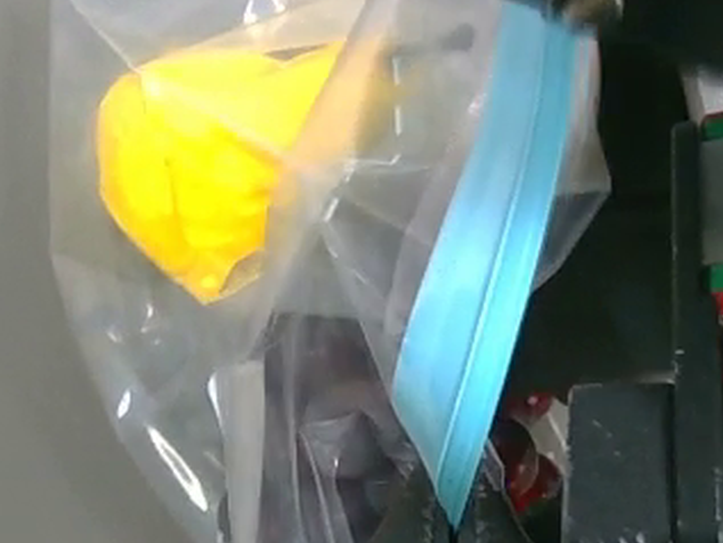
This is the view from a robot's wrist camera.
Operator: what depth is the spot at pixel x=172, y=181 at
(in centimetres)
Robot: 22.3 cm.
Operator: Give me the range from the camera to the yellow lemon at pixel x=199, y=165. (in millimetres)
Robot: 222 mm.
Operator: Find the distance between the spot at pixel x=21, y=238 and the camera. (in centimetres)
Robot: 24.8 cm.
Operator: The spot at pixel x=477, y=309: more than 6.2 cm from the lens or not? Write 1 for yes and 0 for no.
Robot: 1
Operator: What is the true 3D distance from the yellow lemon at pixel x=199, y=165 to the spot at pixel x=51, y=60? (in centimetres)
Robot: 6.8 cm.
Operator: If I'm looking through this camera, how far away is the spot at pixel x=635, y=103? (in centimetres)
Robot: 14.5 cm.
